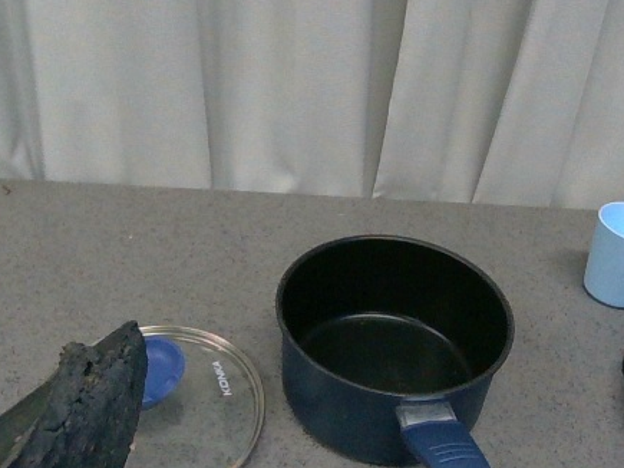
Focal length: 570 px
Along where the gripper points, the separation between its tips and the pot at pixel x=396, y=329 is 0.317 m.
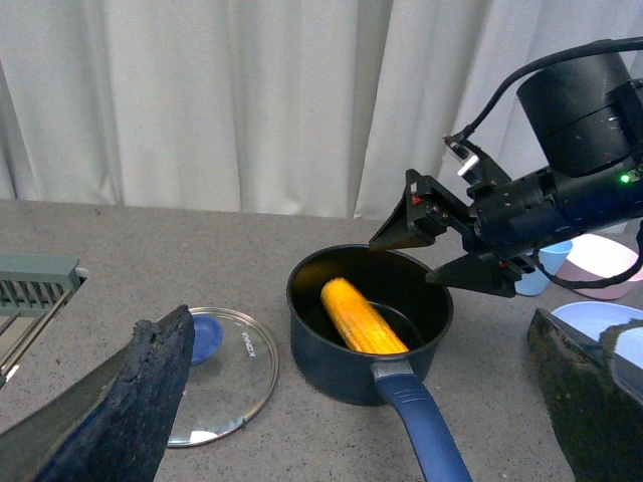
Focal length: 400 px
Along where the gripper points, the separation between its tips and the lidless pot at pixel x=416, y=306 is 0.293 m.
